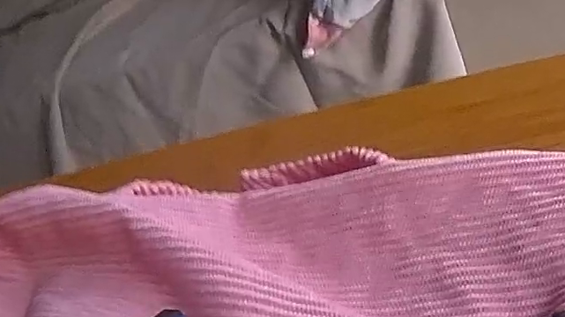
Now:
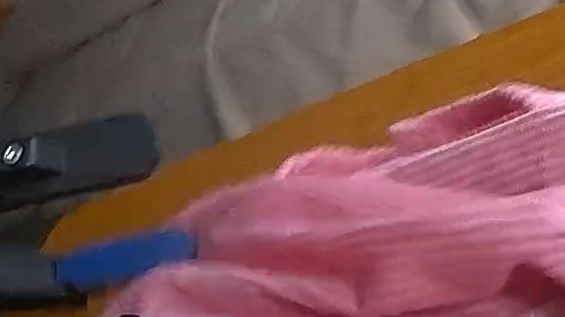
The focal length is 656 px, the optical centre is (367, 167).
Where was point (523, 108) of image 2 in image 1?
[374, 163]
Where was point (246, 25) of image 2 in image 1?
[96, 68]
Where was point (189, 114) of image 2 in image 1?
[25, 147]
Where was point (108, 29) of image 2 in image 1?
out of view
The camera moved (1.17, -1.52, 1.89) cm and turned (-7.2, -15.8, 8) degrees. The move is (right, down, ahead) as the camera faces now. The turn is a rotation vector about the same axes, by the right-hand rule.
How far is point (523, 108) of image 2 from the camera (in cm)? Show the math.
Same point in image 1: (374, 163)
Lens distortion: small
With the camera's turn undone = (374, 163) rotated by (7.2, 15.8, -8) degrees = (554, 64)
Disparity in y = 64 - 108 = -44 px
Pixels from centre = 64 - 167 = -103 px
Depth = (focal length · move down - pixels from centre · move ahead) / disparity = (656 · (-1.52) - (-103) · 1.89) / (-44) = (-997.12 - (-194.67)) / (-44) = -802.45 / (-44) = 18.2 cm
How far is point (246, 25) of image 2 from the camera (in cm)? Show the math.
Same point in image 1: (96, 68)
Lens distortion: too large to triangulate
Depth by eye ≈ 103.5 cm
